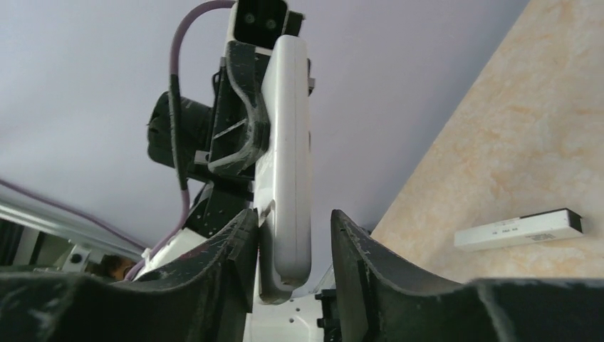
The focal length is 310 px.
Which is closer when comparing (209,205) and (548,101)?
(209,205)

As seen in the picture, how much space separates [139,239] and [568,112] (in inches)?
33.85

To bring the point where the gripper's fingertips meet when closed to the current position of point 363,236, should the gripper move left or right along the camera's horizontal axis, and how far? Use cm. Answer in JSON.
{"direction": "right", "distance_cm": 2.5}

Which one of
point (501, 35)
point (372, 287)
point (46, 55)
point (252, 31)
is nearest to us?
point (372, 287)

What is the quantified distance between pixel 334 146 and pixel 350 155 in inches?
1.75

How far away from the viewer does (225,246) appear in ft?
0.314

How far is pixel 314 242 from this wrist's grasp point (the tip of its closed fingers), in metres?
0.664

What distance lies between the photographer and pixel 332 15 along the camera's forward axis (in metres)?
0.602

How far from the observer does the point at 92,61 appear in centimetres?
58.9

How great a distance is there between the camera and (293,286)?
0.120 meters

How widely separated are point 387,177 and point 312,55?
1.088 ft

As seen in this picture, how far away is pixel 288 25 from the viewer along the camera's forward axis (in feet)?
0.850

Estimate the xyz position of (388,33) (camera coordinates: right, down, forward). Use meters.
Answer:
(0.176, -0.285, 0.624)

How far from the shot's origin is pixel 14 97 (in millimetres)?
601

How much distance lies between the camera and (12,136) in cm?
62.8

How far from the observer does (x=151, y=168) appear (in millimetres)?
679

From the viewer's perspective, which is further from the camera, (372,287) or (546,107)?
(546,107)

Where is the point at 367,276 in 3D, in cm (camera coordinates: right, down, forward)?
(1.8, 2.8, 8.3)

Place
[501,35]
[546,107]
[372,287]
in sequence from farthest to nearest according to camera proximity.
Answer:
[501,35] → [546,107] → [372,287]

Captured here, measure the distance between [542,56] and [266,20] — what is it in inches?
18.91

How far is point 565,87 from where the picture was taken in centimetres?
42.9

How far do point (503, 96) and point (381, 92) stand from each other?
0.752 ft

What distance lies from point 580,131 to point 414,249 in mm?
306

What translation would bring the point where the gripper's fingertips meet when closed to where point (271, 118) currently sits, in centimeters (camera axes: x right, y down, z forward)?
(-1.2, -4.8, 0.6)

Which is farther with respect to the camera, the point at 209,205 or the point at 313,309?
the point at 313,309

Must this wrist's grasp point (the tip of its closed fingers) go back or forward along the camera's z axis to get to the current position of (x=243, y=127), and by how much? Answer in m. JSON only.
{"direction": "forward", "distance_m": 0.038}

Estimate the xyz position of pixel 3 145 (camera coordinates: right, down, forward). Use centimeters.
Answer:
(-62.0, -5.7, 63.3)
